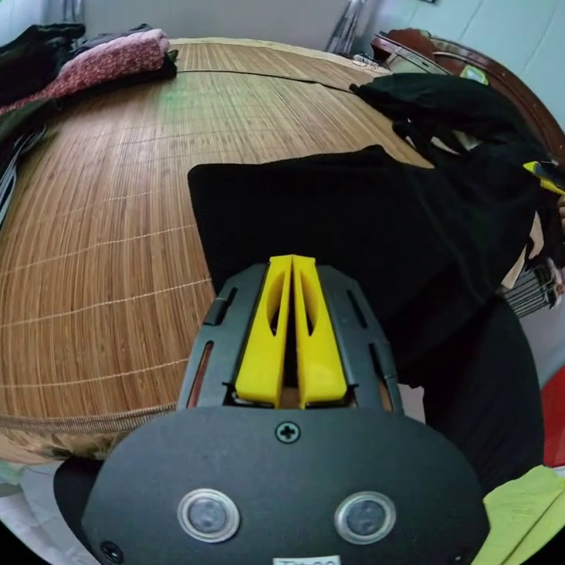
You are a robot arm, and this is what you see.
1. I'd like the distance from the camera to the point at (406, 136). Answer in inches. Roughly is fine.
Depth: 22 in.
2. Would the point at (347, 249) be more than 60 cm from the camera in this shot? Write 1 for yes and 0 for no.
0
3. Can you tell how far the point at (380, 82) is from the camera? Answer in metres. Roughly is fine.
Estimated at 0.63 m.
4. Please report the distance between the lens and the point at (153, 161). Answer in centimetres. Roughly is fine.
It's about 28 cm away.
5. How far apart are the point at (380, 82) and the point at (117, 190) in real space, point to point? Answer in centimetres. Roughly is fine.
~106 cm
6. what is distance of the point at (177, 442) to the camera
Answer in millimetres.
The depth is 46 mm.
